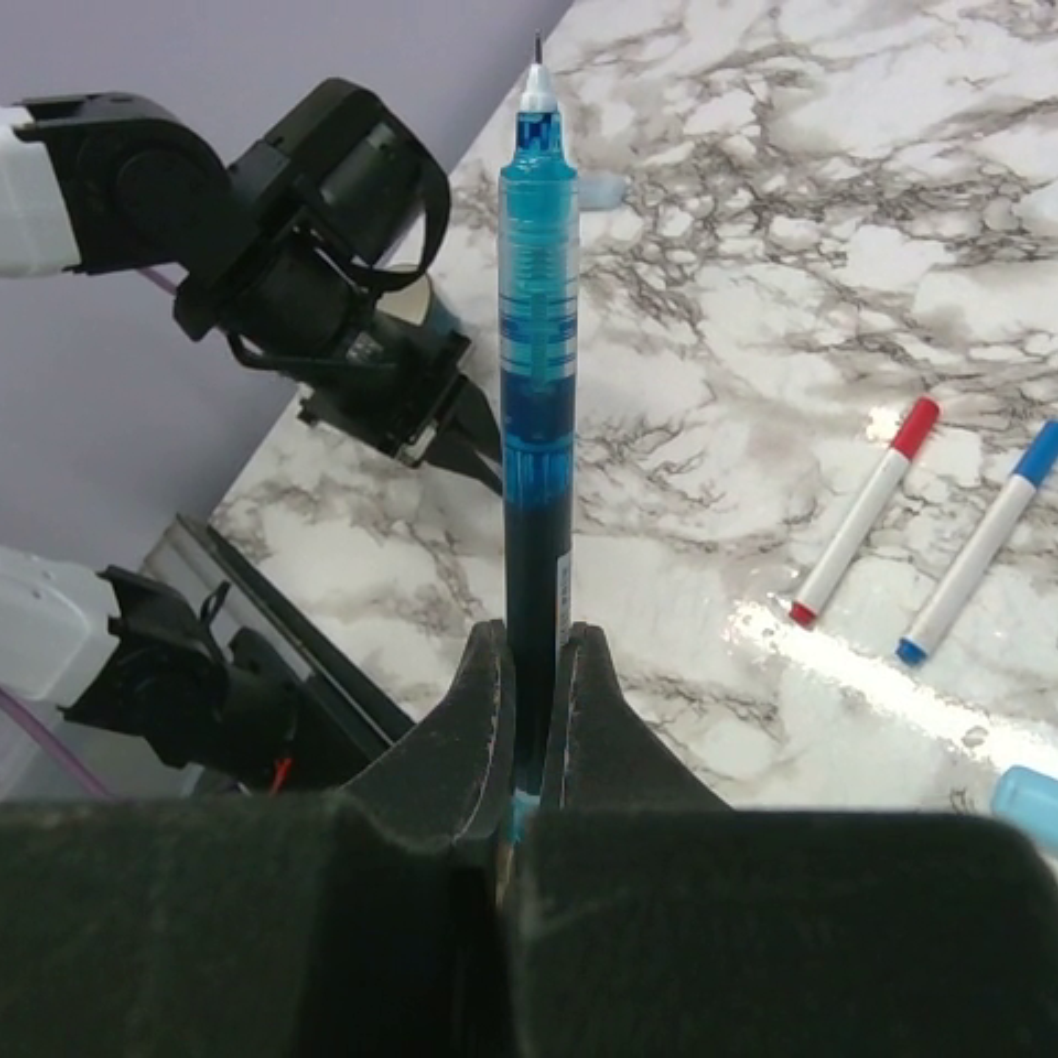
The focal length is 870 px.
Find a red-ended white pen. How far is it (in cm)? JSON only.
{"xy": [878, 490], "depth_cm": 40.3}
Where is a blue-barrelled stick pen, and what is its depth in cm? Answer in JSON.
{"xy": [536, 181], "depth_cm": 9.6}
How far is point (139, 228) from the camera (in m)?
0.355
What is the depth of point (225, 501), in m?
0.738
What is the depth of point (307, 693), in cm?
55.9
